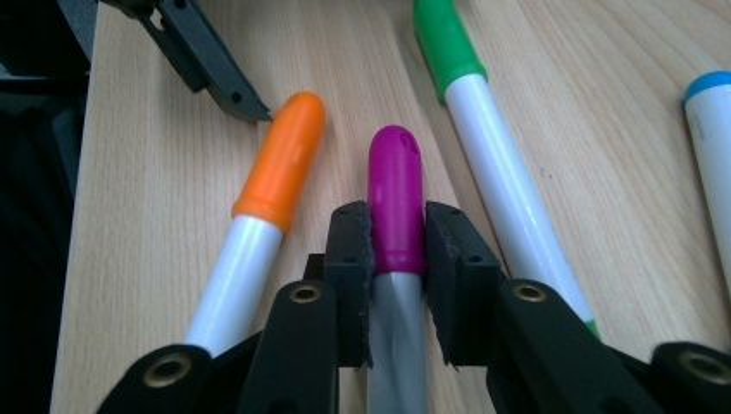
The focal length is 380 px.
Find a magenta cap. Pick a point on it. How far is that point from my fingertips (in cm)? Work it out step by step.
Where the fingertips would meet: pixel (394, 229), depth ≈ 11.2 cm
Magenta cap: pixel (393, 157), depth ≈ 9.4 cm
Forward = object depth - fingertip depth = 9.4 - 11.2 = -1.8 cm
Right of the fingertips ≈ -0.2 cm
Down from the fingertips ≈ -1.9 cm
Total distance = sqrt(forward^2 + right^2 + down^2) = sqrt((-1.8)^2 + (-0.2)^2 + (-1.9)^2) = 2.6 cm
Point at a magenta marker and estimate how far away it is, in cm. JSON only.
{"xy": [397, 375], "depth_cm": 7.7}
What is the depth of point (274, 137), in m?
0.112
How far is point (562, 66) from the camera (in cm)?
14.4
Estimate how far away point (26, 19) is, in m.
0.282
